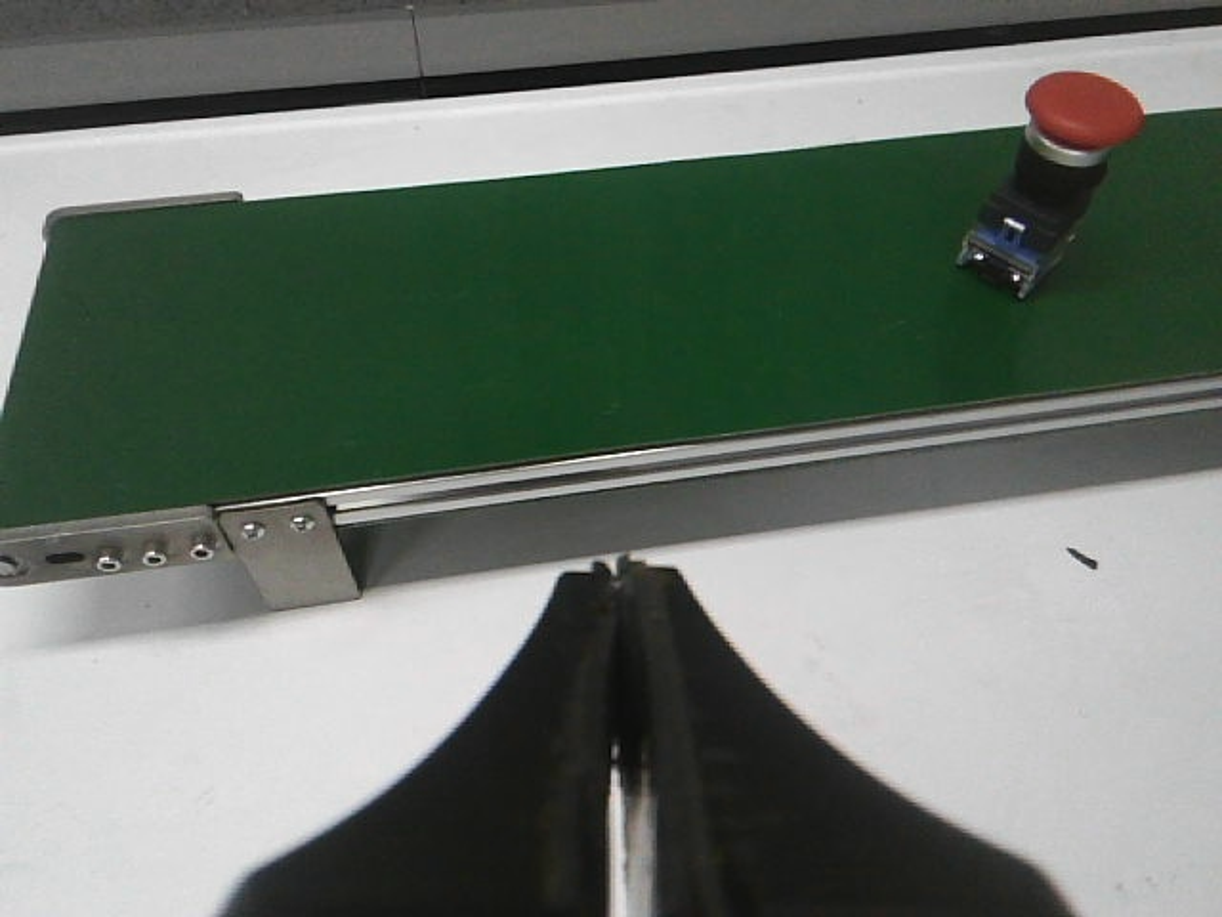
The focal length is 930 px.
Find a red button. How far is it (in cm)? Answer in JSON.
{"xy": [1079, 109], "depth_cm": 31.2}
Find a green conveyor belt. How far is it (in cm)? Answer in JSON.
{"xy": [302, 344], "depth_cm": 34.5}
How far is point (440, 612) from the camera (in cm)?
35.6
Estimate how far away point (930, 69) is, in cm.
57.5
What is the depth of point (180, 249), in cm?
37.4
